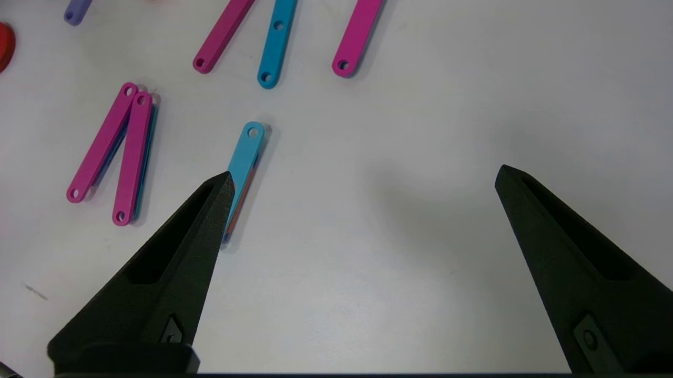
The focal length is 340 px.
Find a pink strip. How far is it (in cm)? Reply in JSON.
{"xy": [113, 124], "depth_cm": 32.9}
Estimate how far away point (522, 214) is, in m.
0.108
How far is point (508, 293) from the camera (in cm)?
24.1
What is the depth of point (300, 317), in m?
0.271
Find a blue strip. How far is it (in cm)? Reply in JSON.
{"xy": [281, 24], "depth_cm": 31.5}
